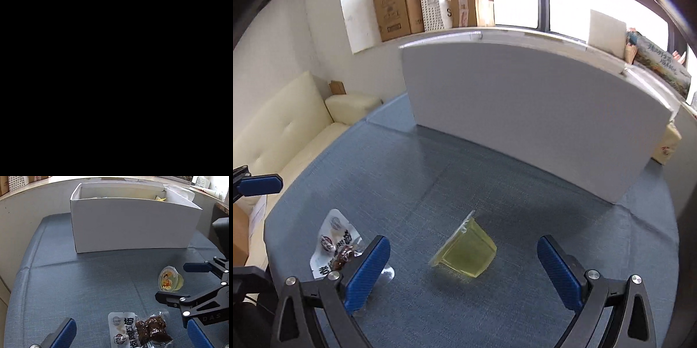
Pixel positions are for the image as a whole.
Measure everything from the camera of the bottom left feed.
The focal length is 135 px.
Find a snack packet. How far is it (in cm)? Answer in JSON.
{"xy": [139, 336], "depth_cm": 16.8}
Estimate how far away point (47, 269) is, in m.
0.23
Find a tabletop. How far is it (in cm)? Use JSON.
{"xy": [74, 285], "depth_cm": 21.7}
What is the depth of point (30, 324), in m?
0.16
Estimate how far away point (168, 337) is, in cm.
16.8
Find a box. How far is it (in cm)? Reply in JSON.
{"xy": [133, 229], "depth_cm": 26.3}
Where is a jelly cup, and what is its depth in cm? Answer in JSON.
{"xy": [170, 279], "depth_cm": 22.1}
